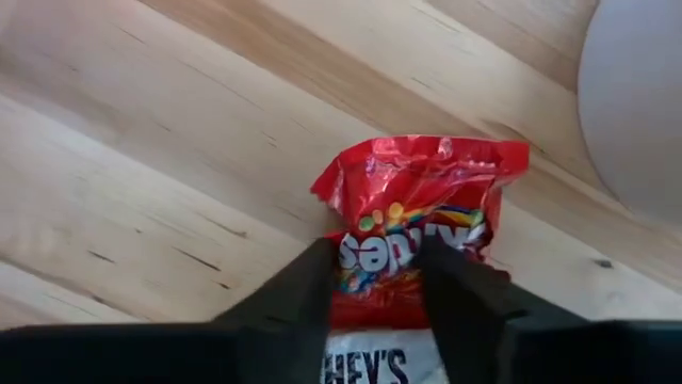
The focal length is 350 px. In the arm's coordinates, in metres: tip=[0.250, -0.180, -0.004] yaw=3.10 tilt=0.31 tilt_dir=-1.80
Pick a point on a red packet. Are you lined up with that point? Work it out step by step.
Red packet: at (421, 197)
Where the gripper would land: (381, 250)
Gap right in the image ~ 0.010 m
Gap up in the image ~ 0.017 m
Image right, in the arm's axes = (cos(yaw), sin(yaw)) = (cos(3.10), sin(3.10)) = (-0.999, 0.042)
Image up, in the arm's axes = (-sin(yaw), cos(yaw)) = (-0.042, -0.999)
Move = gap right * image right + gap up * image up = 0.010 * (-0.999, 0.042) + 0.017 * (-0.042, -0.999) = (-0.011, -0.017) m
Goal = tip + move = (0.250, -0.180) + (-0.011, -0.017) = (0.239, -0.197) m
Distance to move = sqrt((-0.011)**2 + (-0.017)**2) = 0.02025 m
Lined up (within 0.02 m)? 0.02025 >= 0.02, so no
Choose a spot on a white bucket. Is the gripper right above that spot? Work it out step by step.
White bucket: at (639, 107)
Where the gripper would land: (381, 250)
Gap right in the image ~ 0.068 m
Gap up in the image ~ 0.043 m
Image right, in the arm's axes = (cos(yaw), sin(yaw)) = (cos(3.10), sin(3.10)) = (-0.999, 0.042)
Image up, in the arm's axes = (-sin(yaw), cos(yaw)) = (-0.042, -0.999)
Move = gap right * image right + gap up * image up = 0.068 * (-0.999, 0.042) + 0.043 * (-0.042, -0.999) = (-0.070, -0.040) m
Goal = tip + move = (0.250, -0.180) + (-0.070, -0.040) = (0.180, -0.220) m
Distance to move = sqrt((-0.070)**2 + (-0.040)**2) = 0.081 m
Lined up (within 0.02 m)? 0.081 >= 0.02, so no
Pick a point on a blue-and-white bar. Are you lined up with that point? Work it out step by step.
Blue-and-white bar: at (372, 363)
Where the gripper would land: (381, 250)
Gap right in the image ~ -0.004 m
Gap up in the image ~ -0.031 m
Image right, in the arm's axes = (cos(yaw), sin(yaw)) = (cos(3.10), sin(3.10)) = (-0.999, 0.042)
Image up, in the arm's axes = (-sin(yaw), cos(yaw)) = (-0.042, -0.999)
Move = gap right * image right + gap up * image up = -0.004 * (-0.999, 0.042) + (-0.031) * (-0.042, -0.999) = (0.005, 0.031) m
Goal = tip + move = (0.250, -0.180) + (0.005, 0.031) = (0.255, -0.149) m
Distance to move = sqrt(0.005**2 + 0.031**2) = 0.031 m
Lined up (within 0.02 m)? 0.031 >= 0.02, so no
